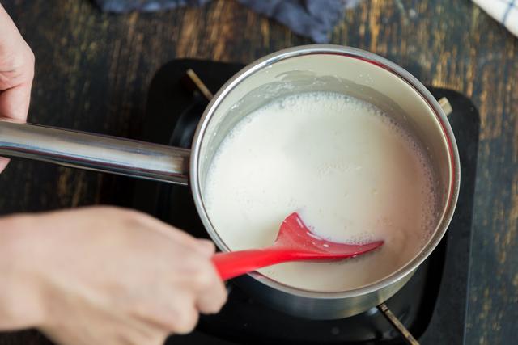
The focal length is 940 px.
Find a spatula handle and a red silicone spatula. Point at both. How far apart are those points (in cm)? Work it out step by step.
Spatula handle: pixel (248, 261), depth ≈ 52.2 cm
Red silicone spatula: pixel (287, 250), depth ≈ 57.4 cm
Difference in the image plane ≈ 2.3 cm
Depth difference = 57.4 - 52.2 = 5.2 cm
Distance = √(difference in the image plane² + depth difference²) = √(2.3² + 5.2²) = 5.7 cm
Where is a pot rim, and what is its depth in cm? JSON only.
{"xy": [384, 66], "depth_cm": 60.2}
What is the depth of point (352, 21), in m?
0.761
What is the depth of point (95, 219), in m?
0.440
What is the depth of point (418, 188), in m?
0.632
